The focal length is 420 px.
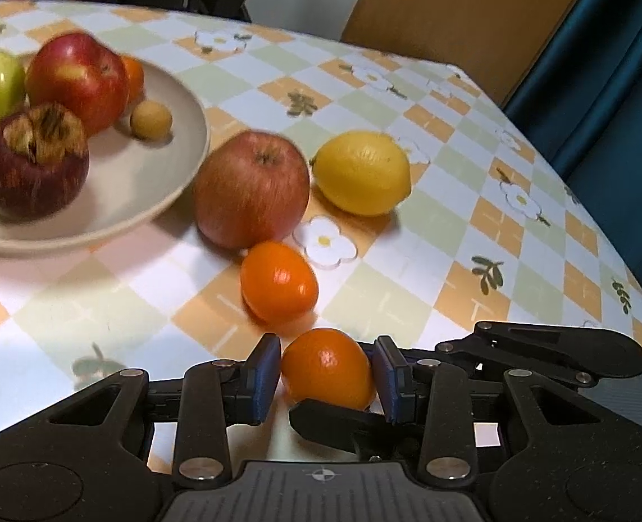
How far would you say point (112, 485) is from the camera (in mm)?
54

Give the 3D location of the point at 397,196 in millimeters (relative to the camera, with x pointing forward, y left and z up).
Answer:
(262, -48, 41)

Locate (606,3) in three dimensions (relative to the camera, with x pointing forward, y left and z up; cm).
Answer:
(47.2, -47.0, 41.7)

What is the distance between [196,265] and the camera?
0.21 m

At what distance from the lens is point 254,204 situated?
19.7 centimetres

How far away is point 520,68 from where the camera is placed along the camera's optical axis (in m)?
0.61

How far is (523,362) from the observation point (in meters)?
0.17

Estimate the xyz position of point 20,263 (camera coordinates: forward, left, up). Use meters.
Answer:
(0.170, 0.149, -0.003)

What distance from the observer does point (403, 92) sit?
461 mm

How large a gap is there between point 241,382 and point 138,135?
200 mm

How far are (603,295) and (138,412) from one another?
426 millimetres

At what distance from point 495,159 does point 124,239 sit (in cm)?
39.7

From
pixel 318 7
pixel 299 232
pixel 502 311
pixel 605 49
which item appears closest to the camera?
pixel 299 232

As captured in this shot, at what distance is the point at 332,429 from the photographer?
0.14 metres

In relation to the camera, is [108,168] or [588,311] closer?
[108,168]

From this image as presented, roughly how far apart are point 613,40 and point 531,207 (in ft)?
1.35

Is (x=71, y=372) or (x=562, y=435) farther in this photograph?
(x=71, y=372)

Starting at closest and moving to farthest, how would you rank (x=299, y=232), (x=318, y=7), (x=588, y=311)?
(x=299, y=232) → (x=588, y=311) → (x=318, y=7)

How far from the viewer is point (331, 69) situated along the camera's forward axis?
1.410 ft

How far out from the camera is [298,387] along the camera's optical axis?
151 mm

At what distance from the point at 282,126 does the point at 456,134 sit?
219 mm

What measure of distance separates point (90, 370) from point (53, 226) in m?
0.08

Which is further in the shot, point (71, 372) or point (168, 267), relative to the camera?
point (168, 267)
